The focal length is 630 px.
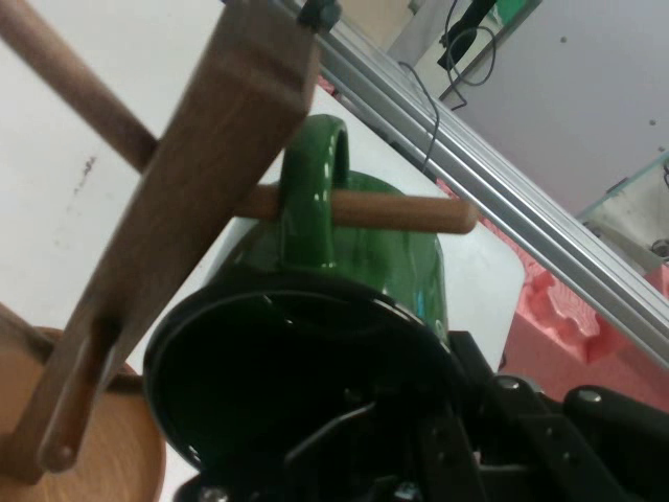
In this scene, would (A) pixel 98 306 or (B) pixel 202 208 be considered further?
(A) pixel 98 306

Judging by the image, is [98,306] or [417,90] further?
[417,90]

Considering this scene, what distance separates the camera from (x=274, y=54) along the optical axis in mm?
118

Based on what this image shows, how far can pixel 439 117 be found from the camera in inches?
35.42

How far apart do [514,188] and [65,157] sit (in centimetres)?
64.6

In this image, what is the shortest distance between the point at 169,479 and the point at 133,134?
31.0 cm

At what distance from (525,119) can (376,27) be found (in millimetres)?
305

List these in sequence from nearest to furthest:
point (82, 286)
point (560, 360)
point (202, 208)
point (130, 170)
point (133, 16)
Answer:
point (202, 208)
point (82, 286)
point (130, 170)
point (133, 16)
point (560, 360)

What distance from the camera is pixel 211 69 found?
4.55 inches

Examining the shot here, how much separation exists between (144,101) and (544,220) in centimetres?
60.6

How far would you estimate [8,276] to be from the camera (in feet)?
1.351

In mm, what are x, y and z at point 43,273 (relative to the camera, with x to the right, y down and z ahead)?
(-194, 15, 425)

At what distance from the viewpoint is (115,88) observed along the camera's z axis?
1.778ft

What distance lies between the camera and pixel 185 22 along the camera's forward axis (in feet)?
2.089

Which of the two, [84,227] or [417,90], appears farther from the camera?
[417,90]

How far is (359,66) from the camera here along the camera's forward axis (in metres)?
0.893

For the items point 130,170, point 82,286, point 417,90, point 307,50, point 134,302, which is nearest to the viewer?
point 307,50

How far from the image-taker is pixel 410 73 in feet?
3.054

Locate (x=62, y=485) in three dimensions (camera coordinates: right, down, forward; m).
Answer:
(-0.152, 0.132, 0.356)

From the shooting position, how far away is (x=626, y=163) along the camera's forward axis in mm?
1049

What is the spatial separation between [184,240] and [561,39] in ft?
3.163

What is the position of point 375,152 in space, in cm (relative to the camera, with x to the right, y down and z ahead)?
(4.5, -10.8, 69.4)

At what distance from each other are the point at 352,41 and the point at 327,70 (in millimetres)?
54
